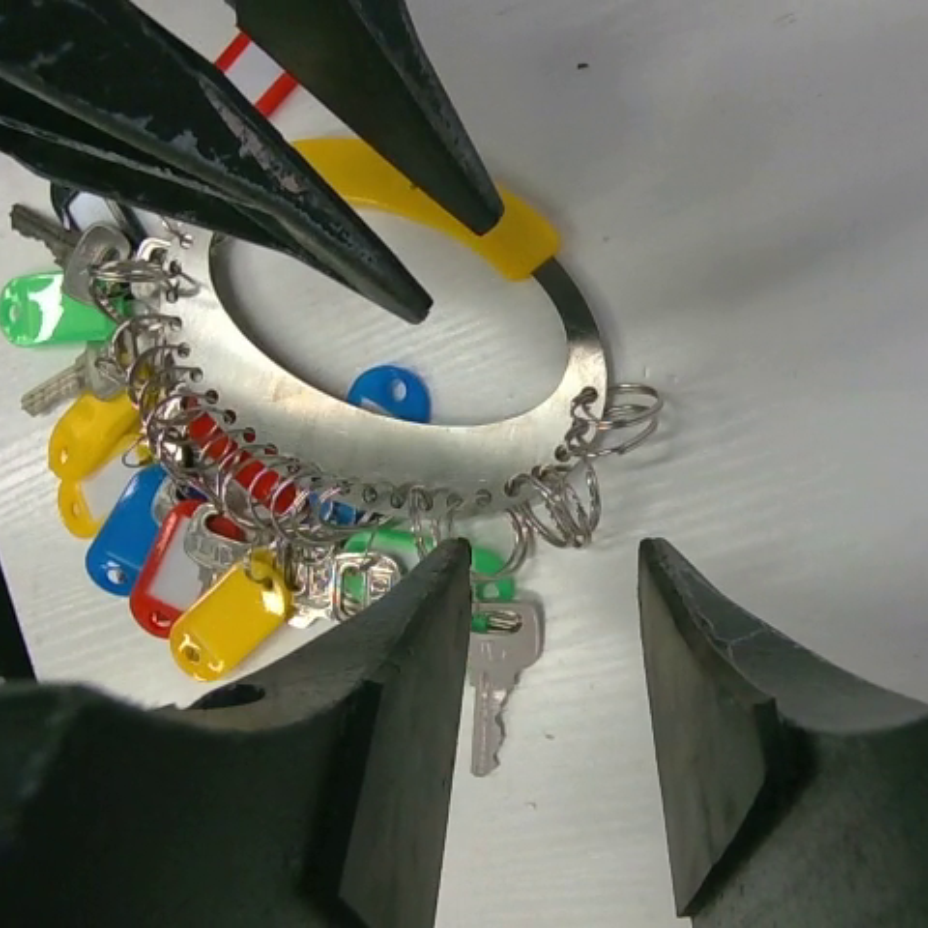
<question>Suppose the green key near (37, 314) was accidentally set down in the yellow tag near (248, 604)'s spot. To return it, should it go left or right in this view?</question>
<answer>left</answer>
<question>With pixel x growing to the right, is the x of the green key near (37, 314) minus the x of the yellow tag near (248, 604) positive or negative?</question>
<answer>negative</answer>
